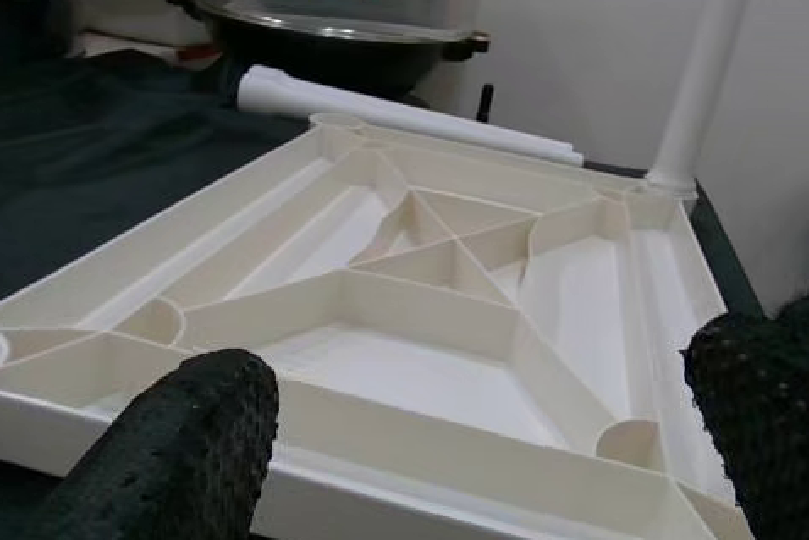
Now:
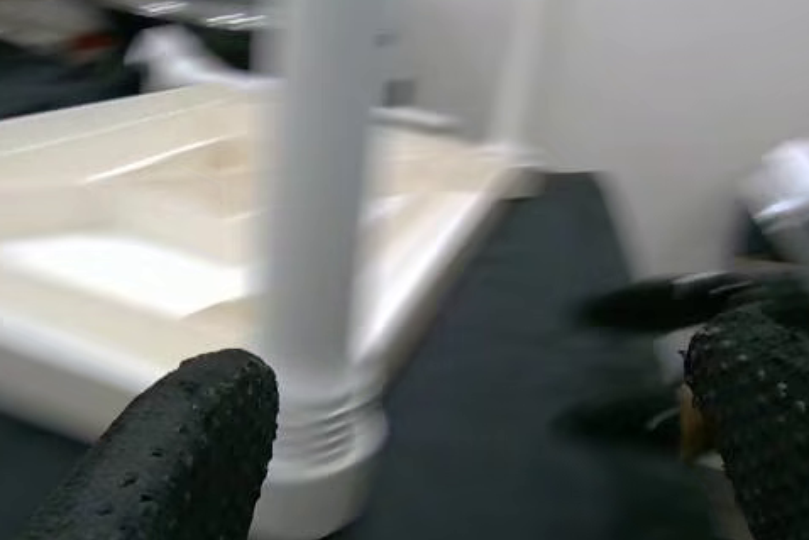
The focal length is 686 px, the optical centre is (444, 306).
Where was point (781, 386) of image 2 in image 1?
on the gripper
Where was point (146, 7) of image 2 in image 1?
[266, 20]
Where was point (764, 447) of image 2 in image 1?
on the gripper
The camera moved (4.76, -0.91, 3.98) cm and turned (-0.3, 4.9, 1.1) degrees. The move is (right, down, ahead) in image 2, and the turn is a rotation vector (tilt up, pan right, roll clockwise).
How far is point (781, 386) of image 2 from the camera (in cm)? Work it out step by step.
Match in image 1: it moves with the camera, so can't triangulate
Estimated depth ≈ 8.0 cm
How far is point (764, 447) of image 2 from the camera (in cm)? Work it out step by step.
Match in image 1: it moves with the camera, so can't triangulate
Estimated depth ≈ 8.1 cm
